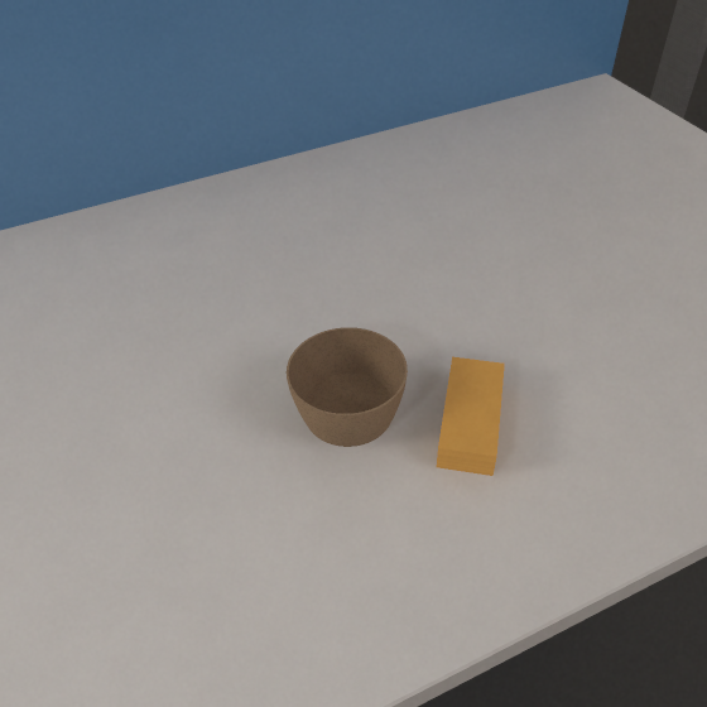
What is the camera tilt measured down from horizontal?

~45 deg.

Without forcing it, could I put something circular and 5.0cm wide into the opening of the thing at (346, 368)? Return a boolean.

True

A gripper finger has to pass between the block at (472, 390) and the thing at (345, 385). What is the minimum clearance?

~3.8cm.

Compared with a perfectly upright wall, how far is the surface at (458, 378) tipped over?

~90 deg.

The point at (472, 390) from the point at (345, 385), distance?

~11.9cm.

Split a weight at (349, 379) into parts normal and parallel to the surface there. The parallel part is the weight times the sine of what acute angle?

~2 deg.

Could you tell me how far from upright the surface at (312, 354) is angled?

~9 deg.

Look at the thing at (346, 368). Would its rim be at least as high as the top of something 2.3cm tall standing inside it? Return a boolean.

True

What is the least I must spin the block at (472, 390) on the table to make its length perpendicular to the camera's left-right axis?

~13 deg.

